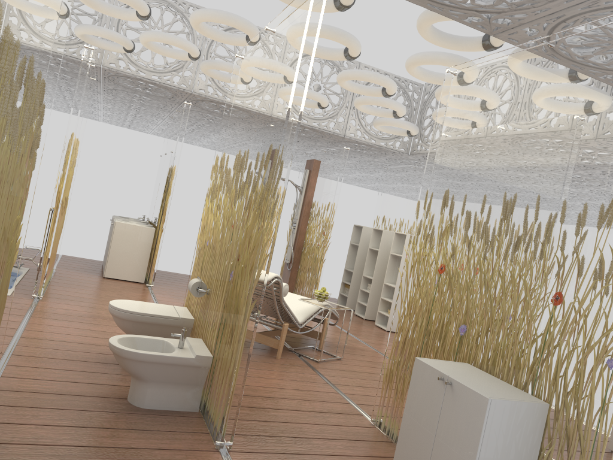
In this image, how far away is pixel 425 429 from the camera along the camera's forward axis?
106 inches

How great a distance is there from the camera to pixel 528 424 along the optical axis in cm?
243

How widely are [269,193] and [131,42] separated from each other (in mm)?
4782

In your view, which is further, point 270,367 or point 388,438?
point 270,367

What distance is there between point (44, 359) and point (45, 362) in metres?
0.06

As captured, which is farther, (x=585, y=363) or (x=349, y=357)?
(x=349, y=357)

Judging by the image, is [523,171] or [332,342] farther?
[332,342]

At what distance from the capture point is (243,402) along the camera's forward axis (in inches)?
146

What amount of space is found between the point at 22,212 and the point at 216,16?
3128mm

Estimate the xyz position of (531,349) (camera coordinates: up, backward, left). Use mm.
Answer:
(-591, -2627, -1115)

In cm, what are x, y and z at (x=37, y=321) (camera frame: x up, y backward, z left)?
(-79, -460, 233)

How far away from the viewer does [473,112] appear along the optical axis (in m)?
3.41

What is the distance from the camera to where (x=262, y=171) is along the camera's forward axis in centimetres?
310

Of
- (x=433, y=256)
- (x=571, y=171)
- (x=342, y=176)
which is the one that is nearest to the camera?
(x=571, y=171)

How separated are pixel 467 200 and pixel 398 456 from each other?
1.55m

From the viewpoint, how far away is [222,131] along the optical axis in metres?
4.41

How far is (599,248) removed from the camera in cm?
239

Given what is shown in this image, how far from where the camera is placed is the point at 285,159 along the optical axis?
2.97 meters

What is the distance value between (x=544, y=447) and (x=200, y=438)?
1792 millimetres

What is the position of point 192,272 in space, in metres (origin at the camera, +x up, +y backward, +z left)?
(-0.36, -4.47, 0.96)

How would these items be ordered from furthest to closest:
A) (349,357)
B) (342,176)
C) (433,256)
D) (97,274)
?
(342,176)
(97,274)
(349,357)
(433,256)

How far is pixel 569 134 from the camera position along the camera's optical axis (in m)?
2.67

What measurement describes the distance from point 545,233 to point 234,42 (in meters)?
4.02
